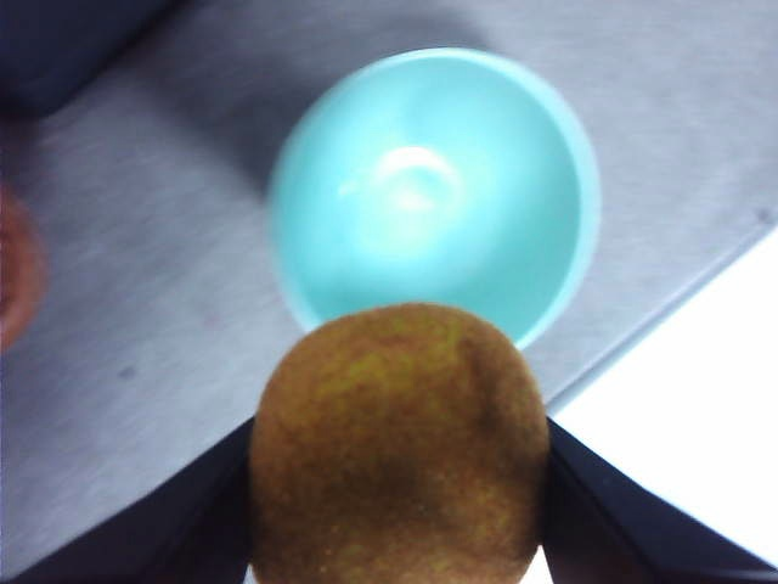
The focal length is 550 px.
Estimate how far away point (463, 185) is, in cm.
25.3
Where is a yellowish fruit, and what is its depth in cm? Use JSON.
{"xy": [400, 448], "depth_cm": 8.2}
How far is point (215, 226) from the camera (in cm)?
24.7
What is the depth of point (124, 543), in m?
0.07
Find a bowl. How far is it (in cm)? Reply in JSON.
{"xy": [432, 196], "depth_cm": 25.6}
